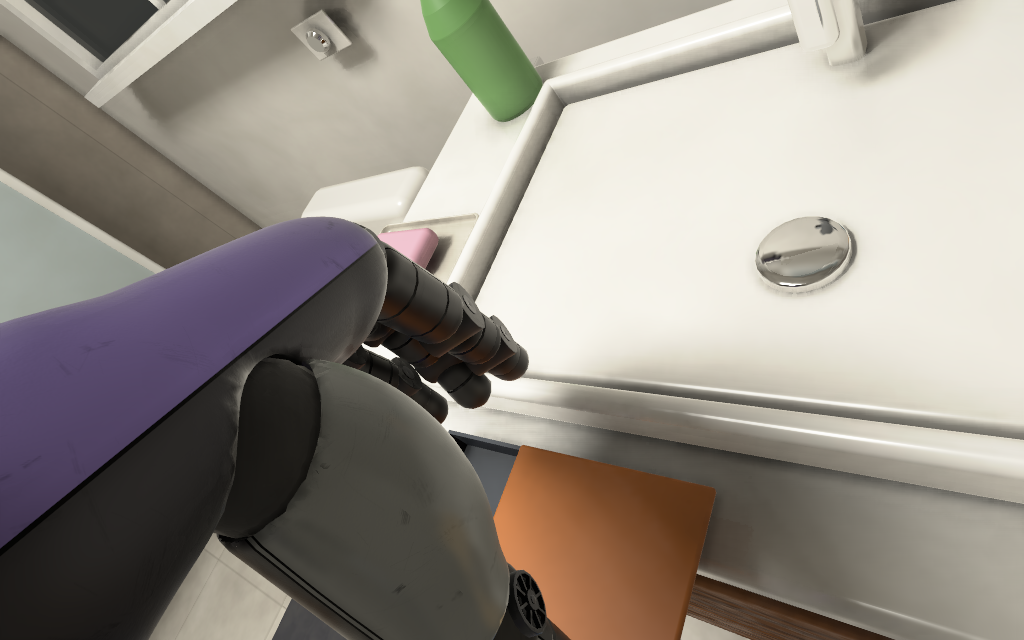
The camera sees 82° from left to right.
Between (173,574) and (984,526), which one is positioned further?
(984,526)

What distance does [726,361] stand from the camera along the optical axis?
36.7cm

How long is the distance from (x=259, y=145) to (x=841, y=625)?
6.032ft

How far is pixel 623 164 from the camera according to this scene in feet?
1.737

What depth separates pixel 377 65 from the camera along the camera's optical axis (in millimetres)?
1250

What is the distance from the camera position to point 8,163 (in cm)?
177.6

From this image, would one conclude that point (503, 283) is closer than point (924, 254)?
No

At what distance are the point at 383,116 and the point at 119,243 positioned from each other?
882 mm

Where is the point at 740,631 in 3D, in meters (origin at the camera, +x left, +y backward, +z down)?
(-0.283, -0.725, 0.385)

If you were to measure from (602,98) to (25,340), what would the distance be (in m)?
0.589

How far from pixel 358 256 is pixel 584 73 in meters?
0.509

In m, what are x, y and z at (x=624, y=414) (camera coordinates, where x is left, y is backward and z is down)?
(-0.071, -0.371, 0.060)

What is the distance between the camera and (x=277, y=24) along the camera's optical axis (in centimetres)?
125.4

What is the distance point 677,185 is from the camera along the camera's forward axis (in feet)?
1.560

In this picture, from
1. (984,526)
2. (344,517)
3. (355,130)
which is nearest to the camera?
(344,517)

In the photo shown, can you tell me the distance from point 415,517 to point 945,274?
12.89 inches

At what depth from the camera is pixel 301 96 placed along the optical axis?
4.771 ft

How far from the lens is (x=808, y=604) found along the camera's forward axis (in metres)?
0.303

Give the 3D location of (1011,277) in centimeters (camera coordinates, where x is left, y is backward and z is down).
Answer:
(-25.6, -30.0, -2.2)

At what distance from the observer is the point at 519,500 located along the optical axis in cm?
38.5

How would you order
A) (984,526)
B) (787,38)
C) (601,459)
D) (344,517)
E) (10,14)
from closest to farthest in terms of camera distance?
(344,517) → (984,526) → (601,459) → (787,38) → (10,14)

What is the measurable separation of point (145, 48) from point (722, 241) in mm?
1396

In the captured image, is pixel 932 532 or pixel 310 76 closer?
pixel 932 532
